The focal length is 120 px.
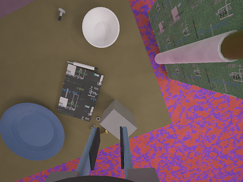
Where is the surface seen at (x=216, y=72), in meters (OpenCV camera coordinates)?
(0.386, -0.076, 0.477)

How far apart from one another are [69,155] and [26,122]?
0.20 meters

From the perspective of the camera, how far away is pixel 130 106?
0.41 metres

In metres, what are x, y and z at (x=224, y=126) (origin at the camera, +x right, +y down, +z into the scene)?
(0.999, 0.341, 1.137)

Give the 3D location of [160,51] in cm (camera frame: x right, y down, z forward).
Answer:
(32.4, -32.6, 95.9)

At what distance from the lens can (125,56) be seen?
0.37 metres

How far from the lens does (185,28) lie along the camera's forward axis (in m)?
0.55

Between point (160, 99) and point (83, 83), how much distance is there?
26.7 cm

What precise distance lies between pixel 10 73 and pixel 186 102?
3.964 feet

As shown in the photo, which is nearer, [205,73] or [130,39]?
[130,39]

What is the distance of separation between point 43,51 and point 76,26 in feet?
0.44

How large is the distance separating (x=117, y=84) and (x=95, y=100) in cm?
9.1

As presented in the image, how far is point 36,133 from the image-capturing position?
42.4cm

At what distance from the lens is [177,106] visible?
3.575ft

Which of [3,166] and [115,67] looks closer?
[115,67]

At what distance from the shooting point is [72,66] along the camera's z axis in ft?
1.20

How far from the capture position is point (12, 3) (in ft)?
1.83

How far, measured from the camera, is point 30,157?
0.43m

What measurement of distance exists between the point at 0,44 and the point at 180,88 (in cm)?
114.9

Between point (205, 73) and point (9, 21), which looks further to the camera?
point (205, 73)

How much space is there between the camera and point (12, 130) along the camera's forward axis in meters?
0.41
